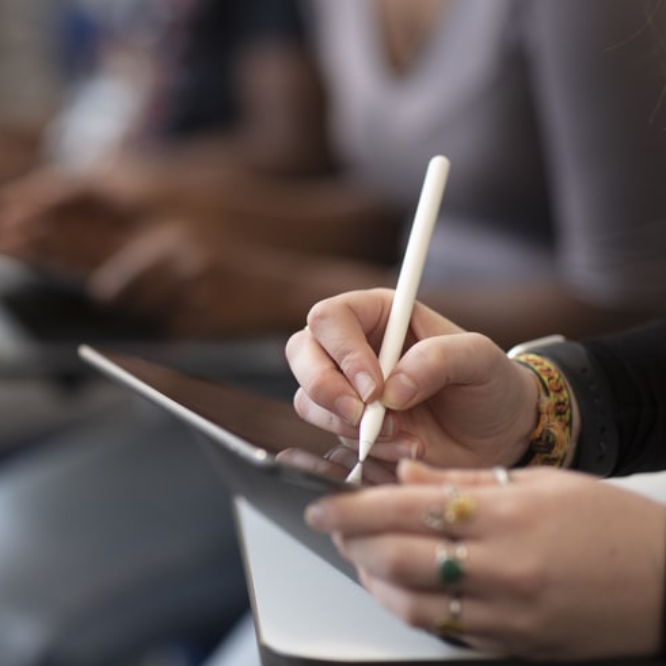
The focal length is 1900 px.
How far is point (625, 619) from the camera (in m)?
0.837
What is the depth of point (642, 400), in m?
0.953
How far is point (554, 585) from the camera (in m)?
0.824
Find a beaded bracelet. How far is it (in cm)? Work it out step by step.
Pixel: (548, 414)
Edge pixels: (544, 357), (551, 465)
Span in the image = √((551 - 544)² + (465 - 357)²) = 108 px
Physical span ≈ 5.4 cm
Depth = focal length × physical span / span in the image = 1900 × 5.4 / 108 = 95.0 cm
